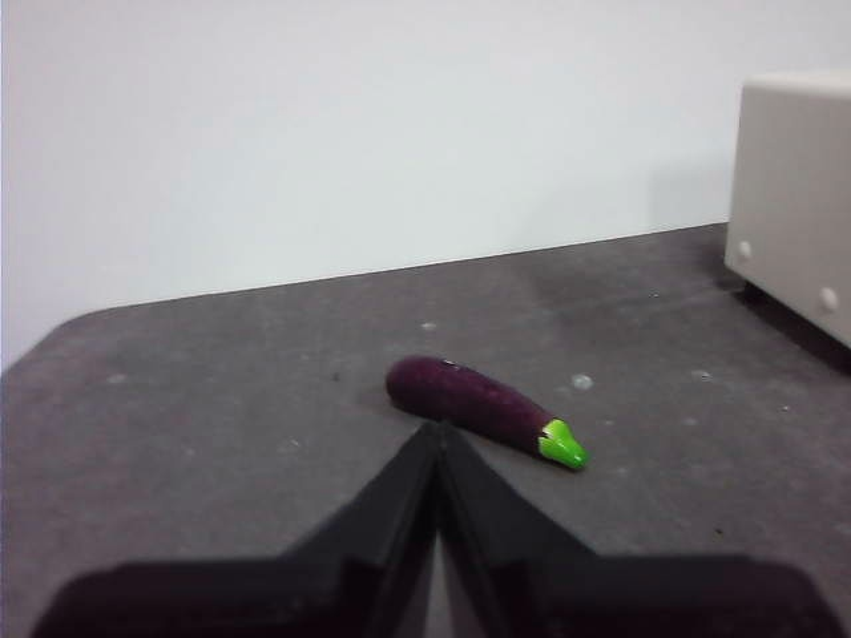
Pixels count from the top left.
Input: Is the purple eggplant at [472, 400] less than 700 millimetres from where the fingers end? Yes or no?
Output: yes
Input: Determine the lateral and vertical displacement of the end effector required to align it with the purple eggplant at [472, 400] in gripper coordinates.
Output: right: 25 millimetres, down: 129 millimetres
